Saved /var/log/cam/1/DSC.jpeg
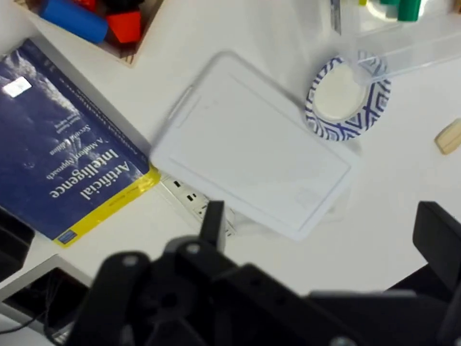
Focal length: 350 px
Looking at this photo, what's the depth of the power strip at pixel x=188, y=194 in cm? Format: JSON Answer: {"estimate_cm": 62.6}
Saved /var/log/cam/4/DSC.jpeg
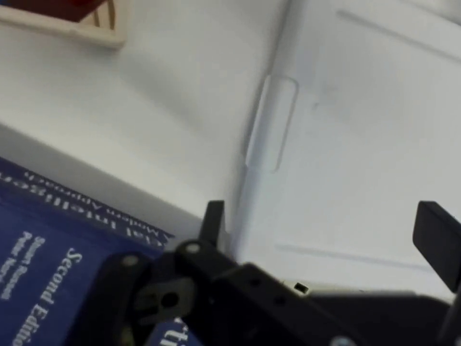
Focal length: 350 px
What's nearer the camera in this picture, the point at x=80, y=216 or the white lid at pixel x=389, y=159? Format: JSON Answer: {"estimate": "point at x=80, y=216"}
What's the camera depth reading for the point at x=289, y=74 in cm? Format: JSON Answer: {"estimate_cm": 23.7}
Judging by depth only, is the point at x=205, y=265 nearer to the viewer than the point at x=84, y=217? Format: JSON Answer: {"estimate": true}
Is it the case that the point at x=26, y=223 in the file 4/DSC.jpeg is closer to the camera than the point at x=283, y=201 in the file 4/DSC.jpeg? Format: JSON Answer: {"estimate": true}
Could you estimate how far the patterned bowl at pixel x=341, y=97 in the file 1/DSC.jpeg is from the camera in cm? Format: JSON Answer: {"estimate_cm": 59.4}
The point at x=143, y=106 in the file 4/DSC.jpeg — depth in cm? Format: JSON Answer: {"estimate_cm": 21.7}
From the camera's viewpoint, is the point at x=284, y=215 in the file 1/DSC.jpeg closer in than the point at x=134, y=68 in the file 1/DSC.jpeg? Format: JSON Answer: {"estimate": false}
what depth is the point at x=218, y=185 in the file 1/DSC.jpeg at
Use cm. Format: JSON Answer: {"estimate_cm": 62.4}
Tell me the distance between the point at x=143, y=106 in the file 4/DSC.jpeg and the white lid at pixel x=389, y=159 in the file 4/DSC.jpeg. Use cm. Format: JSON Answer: {"estimate_cm": 19.5}
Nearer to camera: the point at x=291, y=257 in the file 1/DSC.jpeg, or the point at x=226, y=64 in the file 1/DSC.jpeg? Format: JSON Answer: {"estimate": "point at x=226, y=64 in the file 1/DSC.jpeg"}
